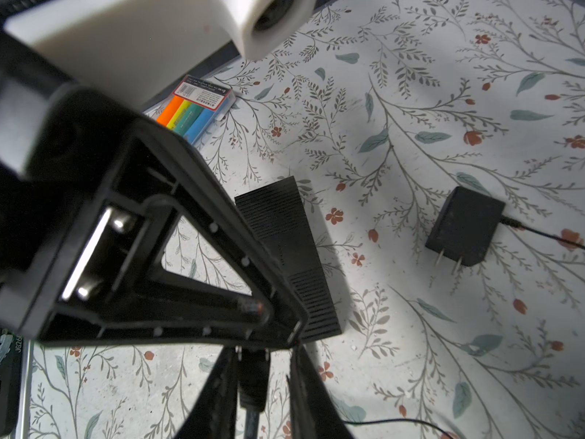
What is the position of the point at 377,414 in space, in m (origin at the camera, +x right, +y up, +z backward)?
(0.061, -0.136, -0.195)

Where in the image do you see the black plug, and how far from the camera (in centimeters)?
(251, 376), 9.1 centimeters

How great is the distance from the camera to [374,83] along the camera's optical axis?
12.05 inches

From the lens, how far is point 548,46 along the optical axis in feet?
0.923

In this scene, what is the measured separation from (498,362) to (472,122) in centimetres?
20.2

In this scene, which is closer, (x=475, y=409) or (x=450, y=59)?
(x=475, y=409)

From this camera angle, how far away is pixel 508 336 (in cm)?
20.1

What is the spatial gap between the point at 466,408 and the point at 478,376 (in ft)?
0.073

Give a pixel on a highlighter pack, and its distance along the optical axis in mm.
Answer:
(192, 107), 329 mm

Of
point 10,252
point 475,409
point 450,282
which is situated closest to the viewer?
point 10,252

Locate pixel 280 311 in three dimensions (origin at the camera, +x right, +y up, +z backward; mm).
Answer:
(-5, -30, -88)

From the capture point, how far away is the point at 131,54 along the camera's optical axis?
7.5 cm

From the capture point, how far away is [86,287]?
0.207 feet

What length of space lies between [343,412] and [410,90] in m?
0.307

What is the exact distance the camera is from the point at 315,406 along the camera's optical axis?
68 millimetres

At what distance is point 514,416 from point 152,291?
242mm

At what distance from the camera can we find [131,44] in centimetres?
7.3

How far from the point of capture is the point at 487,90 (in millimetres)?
276

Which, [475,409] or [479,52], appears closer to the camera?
[475,409]
